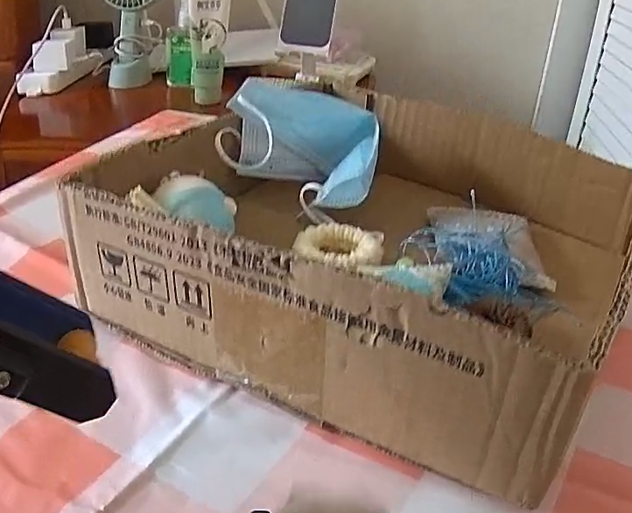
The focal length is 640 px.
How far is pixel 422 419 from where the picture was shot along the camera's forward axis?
0.796 ft

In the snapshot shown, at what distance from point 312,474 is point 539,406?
9.9 cm

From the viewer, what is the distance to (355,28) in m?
1.027

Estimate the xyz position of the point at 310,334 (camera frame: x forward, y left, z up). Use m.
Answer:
(0.255, 0.002, -0.031)

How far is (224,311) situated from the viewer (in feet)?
0.907

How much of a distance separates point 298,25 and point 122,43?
25.4 centimetres

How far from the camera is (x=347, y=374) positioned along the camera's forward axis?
0.253 metres

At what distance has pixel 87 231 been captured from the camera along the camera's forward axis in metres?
0.302

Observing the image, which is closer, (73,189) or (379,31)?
(73,189)

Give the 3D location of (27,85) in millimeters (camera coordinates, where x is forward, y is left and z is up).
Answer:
(856, 409, 260)

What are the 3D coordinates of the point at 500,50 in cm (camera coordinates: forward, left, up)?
(101.4, -29.7, 34.9)

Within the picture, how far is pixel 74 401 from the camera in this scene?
0.553ft

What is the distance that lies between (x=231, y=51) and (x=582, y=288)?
70.7cm

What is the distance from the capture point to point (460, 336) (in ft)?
0.715

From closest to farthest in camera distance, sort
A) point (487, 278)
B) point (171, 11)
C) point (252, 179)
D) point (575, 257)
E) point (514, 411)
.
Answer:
1. point (514, 411)
2. point (487, 278)
3. point (575, 257)
4. point (252, 179)
5. point (171, 11)

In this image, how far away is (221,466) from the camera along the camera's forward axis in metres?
0.258

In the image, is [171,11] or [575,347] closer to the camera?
[575,347]

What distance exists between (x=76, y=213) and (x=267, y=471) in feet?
0.500

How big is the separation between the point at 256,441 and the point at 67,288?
16.4 centimetres

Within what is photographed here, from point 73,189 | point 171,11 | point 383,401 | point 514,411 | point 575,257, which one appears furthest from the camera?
point 171,11

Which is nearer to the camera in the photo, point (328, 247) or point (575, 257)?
point (328, 247)

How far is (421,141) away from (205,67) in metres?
0.421

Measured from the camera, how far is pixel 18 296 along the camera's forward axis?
186mm
